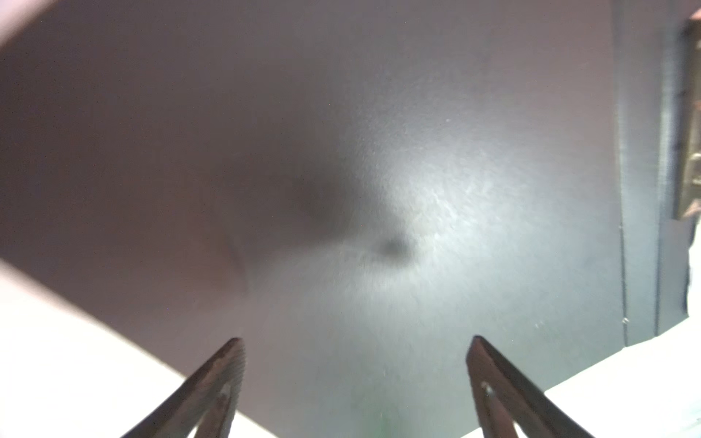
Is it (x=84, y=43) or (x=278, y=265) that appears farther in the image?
(x=278, y=265)

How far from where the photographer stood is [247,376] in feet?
0.43

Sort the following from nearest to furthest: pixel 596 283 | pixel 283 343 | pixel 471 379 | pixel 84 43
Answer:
pixel 84 43
pixel 471 379
pixel 283 343
pixel 596 283

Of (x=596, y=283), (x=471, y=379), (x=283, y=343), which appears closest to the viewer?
(x=471, y=379)

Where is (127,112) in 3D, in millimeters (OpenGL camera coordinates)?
(-72, 31, -79)

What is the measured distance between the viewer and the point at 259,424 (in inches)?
5.79

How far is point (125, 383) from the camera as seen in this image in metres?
0.12

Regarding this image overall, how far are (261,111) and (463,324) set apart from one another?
5.77 inches

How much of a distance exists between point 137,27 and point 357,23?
0.216ft

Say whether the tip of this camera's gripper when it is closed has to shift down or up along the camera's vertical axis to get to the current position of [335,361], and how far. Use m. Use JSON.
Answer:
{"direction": "down", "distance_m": 0.026}

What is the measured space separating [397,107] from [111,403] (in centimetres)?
18.9

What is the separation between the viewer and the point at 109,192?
8.7 centimetres

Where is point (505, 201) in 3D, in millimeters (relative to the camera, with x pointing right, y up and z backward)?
(72, 6, -115)

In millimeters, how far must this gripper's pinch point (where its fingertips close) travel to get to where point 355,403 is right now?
86

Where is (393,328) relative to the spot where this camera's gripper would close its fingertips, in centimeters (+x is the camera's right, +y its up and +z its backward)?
(2.4, -0.8, -4.1)

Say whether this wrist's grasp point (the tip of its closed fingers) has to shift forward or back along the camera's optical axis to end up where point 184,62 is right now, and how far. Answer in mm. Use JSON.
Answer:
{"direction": "back", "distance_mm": 18}

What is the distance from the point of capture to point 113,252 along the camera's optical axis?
0.310 ft

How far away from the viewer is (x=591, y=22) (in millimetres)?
92

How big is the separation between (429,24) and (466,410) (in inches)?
8.81

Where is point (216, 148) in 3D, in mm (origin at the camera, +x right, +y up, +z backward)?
(-48, 22, -87)

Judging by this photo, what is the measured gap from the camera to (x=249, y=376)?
131mm

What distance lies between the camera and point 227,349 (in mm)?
85

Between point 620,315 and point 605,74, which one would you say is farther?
point 620,315

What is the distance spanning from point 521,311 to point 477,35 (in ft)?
0.46

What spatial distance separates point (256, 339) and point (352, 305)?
0.05 m

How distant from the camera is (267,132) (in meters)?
0.09

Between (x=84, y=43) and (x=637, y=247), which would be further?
(x=637, y=247)
